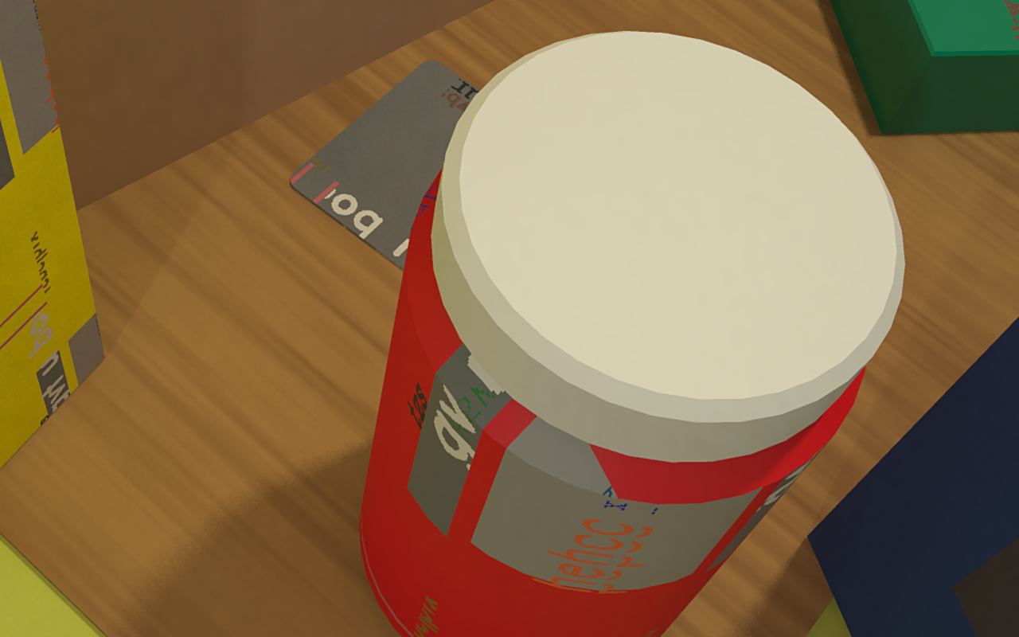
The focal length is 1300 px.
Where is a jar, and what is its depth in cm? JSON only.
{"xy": [618, 337], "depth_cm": 15.3}
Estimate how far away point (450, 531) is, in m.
0.195
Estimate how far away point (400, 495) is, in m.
0.206
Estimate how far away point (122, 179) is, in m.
0.290
